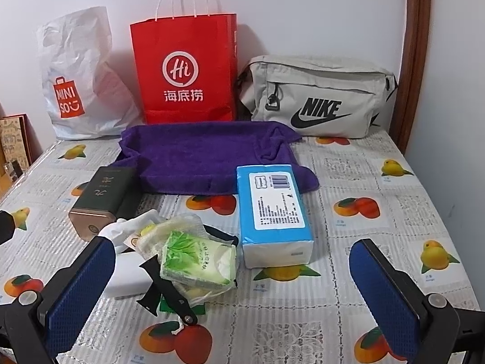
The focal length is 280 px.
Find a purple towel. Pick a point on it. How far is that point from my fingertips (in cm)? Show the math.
Where the fingertips would meet: at (235, 236), depth ≈ 12.9 cm
Purple towel: at (198, 157), depth ≈ 57.0 cm
Ahead = object depth - fingertip depth = 57.0 - 12.9 = 44.1 cm
Right of the fingertips ≈ -7.3 cm
Down from the fingertips ≈ -4.2 cm
Distance = √(ahead² + right² + down²) = √(44.1² + (-7.3)² + (-4.2)²) = 44.9 cm
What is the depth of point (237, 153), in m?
0.578
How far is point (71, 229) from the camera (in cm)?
40.3
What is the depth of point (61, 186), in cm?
49.8
